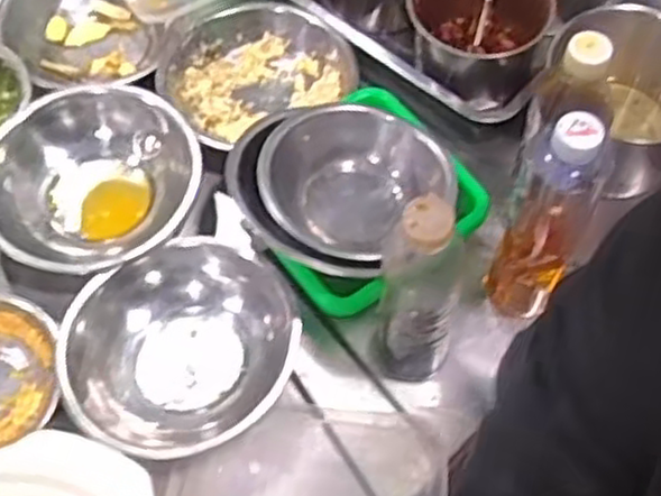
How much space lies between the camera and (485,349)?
726 mm

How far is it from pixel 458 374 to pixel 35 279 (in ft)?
1.239

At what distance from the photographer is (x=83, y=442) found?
0.624 m

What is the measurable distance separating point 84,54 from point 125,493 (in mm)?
477

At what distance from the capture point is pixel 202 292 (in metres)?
0.709

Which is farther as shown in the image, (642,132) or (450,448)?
(642,132)

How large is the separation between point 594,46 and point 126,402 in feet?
1.453

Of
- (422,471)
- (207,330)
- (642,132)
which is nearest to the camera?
(422,471)

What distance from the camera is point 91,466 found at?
2.033 ft

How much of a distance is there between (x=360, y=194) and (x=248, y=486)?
0.265 metres

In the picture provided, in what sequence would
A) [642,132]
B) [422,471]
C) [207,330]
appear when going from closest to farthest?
[422,471]
[207,330]
[642,132]

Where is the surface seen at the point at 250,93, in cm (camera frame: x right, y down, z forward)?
(-8.1, -15.9, 85.4)

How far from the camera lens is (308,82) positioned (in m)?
0.853

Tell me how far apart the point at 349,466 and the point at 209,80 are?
1.359 ft

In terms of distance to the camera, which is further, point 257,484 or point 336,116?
point 336,116

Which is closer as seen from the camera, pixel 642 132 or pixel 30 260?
pixel 30 260

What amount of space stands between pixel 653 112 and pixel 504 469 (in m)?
0.551

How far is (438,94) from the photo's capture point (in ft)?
2.635

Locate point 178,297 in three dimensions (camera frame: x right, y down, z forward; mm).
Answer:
(-127, 42, 712)

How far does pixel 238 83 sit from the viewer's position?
2.799ft

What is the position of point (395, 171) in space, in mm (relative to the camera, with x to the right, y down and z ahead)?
(59, -69, 737)

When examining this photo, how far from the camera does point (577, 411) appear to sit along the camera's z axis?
333mm

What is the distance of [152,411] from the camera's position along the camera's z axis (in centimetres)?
66.8
